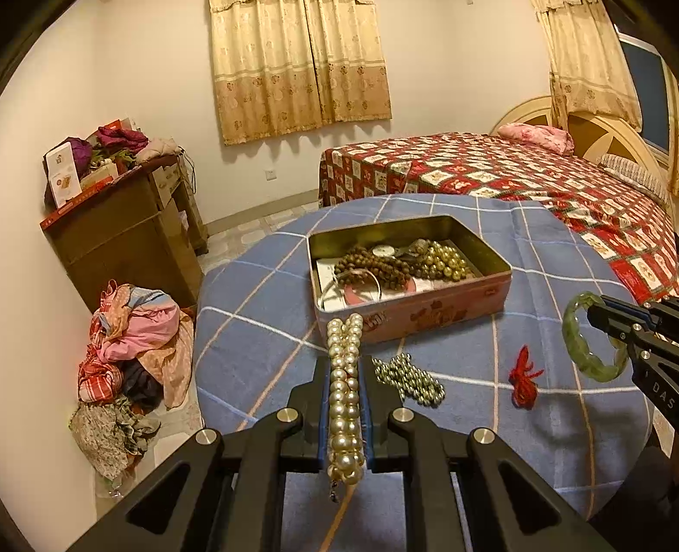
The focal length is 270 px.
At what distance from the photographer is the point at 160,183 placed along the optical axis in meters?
0.920

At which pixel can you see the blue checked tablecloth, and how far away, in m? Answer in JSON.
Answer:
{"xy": [261, 325], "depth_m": 0.265}

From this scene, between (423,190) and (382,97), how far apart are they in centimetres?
193.3

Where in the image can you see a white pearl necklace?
(344,386)

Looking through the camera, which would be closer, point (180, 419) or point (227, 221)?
point (180, 419)

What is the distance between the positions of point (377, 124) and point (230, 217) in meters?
1.618

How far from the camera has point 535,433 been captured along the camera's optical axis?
0.133m

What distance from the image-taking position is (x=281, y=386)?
0.661ft

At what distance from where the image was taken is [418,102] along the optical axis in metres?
2.243

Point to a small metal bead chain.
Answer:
(408, 379)

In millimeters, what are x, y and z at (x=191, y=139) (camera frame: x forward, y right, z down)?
(1685, -1173, -1111)

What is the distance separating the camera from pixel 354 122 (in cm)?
217.3

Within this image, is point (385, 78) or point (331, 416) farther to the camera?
point (385, 78)

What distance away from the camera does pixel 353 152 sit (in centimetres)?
114.4

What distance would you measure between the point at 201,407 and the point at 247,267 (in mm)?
213

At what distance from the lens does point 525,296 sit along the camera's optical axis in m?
0.260

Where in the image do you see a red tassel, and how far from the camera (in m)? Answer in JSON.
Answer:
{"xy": [525, 379], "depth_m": 0.169}

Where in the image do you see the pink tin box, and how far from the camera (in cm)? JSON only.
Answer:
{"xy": [425, 314], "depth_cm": 23.0}

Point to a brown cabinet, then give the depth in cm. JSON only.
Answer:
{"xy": [123, 230], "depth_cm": 82.4}

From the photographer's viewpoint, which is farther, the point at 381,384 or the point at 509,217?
the point at 509,217

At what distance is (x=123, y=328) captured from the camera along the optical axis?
761 millimetres

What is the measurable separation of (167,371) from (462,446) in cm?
108.4

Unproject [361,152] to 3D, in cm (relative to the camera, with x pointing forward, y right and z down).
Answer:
(113.6, 10.2, -57.4)
